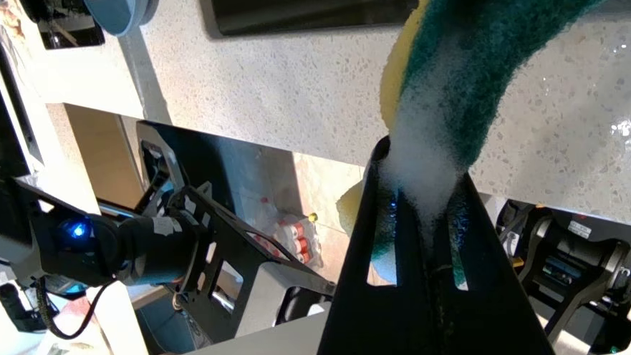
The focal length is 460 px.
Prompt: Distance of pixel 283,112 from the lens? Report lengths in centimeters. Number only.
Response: 40.8

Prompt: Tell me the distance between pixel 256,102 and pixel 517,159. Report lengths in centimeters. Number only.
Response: 25.5

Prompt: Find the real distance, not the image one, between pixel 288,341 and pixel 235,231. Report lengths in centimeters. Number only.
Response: 21.8

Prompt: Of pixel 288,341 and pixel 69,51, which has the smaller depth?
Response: pixel 288,341

